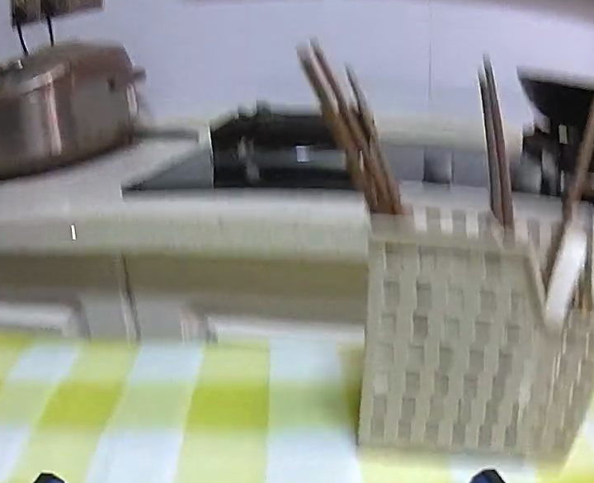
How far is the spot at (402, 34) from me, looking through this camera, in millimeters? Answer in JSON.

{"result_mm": 934}

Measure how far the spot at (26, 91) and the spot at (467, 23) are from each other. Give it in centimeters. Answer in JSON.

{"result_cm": 79.3}

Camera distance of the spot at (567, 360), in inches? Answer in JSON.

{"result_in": 9.9}

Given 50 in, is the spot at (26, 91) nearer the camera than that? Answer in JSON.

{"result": true}

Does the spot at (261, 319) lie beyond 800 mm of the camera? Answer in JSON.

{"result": false}

